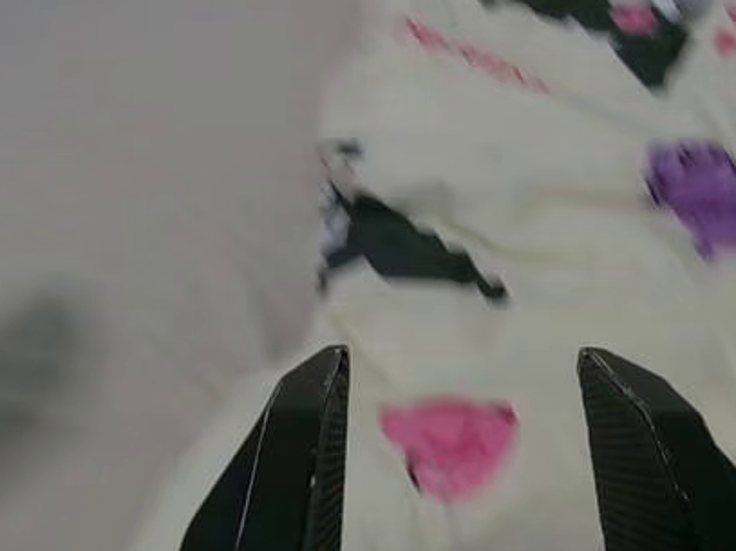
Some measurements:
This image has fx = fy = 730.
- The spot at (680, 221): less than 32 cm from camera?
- no
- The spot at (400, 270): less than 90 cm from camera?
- yes
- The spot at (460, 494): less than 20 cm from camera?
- no
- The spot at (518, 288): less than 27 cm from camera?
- no
